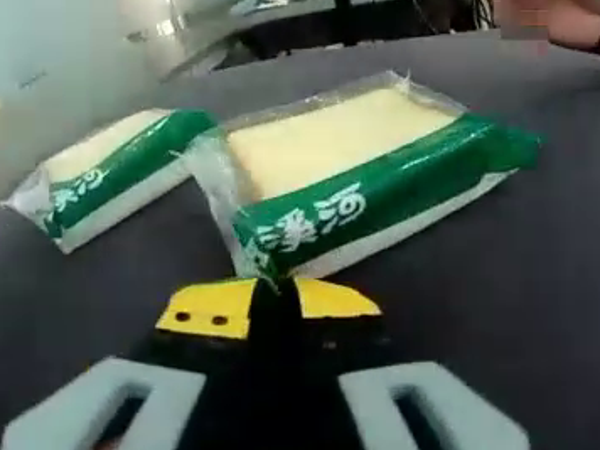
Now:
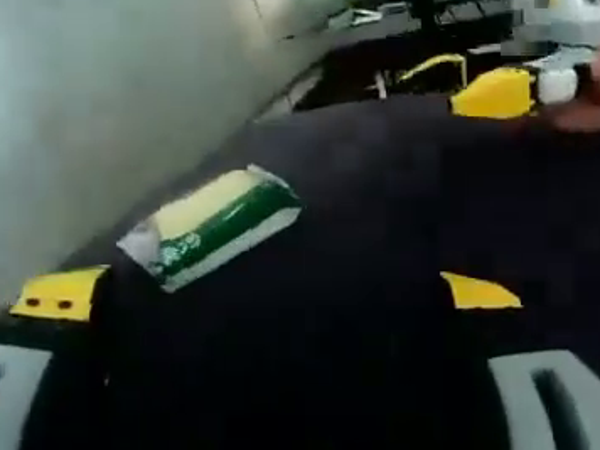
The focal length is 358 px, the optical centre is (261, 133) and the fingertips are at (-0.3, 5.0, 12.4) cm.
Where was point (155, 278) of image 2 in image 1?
[45, 230]
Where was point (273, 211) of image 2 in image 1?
[194, 138]
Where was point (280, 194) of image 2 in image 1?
[202, 118]
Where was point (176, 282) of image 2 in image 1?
[74, 237]
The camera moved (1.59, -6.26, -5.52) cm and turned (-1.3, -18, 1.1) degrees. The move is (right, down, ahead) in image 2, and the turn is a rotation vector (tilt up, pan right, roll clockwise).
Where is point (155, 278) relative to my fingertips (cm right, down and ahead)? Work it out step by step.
Same point in image 1: (45, 230)
Lens distortion: noticeable, but triangulation still works here
Without the rotation = (45, 230) rotated by (1.3, 18, -1.1) degrees = (180, 213)
Shift in y = 213 - 278 = -65 px
Pixels from centre = 213 - 133 = 80 px
Depth = (focal length × move down - pixels from centre × move ahead) / shift = (358 × (-6.26) - 80 × (-5.52)) / (-65) = (-2241.08 - (-441.6)) / (-65) = -1799.48 / (-65) = 27.7 cm
Right of the camera ≈ -9.0 cm
Down from the camera ≈ 12.3 cm
From the fingertips = (right, down, depth) - fingertips = (-9.0, 12.3, 27.7) - (-0.3, 5.0, 12.4) = (-8.7, 7.3, 15.3) cm
Would closing now pinch that exact spot? no
